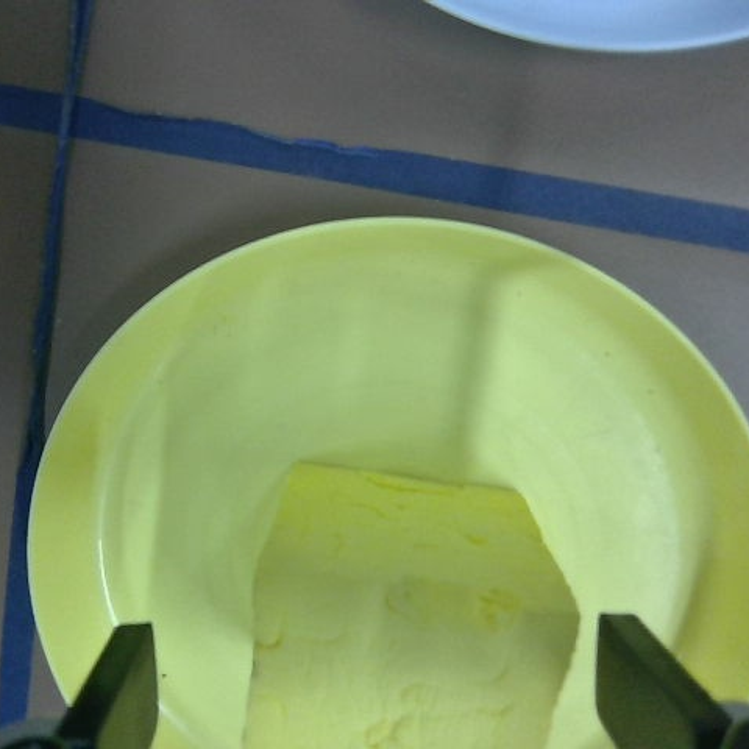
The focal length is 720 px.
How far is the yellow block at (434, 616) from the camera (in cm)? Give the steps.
True size ≈ 6.1 cm
Edge pixels: (254, 606), (578, 624)
Size in the image = √((578 - 254)² + (624 - 606)²) = 324 px
Depth = focal length × true size / size in the image = 720 × 6.1 / 324 = 13.6 cm
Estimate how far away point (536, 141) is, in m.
0.177
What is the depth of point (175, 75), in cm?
18.3
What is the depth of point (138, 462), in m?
0.197
